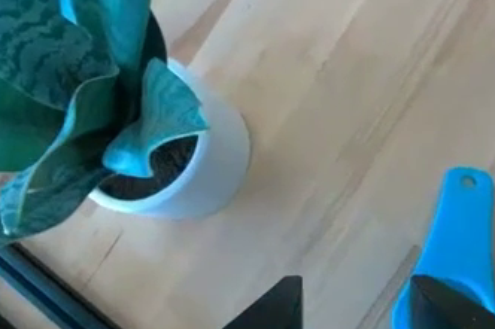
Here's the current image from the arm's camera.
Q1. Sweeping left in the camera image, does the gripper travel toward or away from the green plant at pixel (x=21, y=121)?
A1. toward

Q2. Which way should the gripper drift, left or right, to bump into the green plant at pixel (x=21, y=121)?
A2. left

